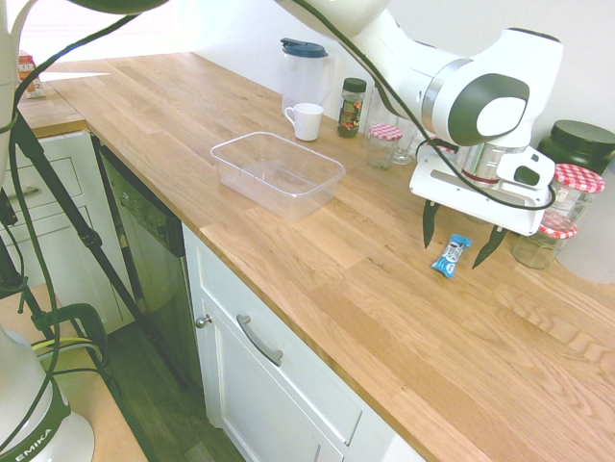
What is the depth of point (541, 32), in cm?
42.5
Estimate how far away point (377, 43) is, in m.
0.44
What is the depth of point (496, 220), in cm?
55.8
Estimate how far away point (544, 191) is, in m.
0.50
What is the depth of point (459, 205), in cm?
58.1
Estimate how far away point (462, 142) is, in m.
0.44
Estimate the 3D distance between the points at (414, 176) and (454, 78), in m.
0.21
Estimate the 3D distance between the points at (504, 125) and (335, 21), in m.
0.25
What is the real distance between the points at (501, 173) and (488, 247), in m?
0.14
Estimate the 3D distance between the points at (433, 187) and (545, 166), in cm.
15.1
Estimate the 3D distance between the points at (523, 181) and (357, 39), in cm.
28.4
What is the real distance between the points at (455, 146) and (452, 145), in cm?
0.4
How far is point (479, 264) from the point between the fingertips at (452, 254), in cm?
4.8
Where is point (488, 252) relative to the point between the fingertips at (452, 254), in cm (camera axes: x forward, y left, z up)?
-5.4, -3.7, 0.6
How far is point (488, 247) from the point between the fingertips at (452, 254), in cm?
6.9
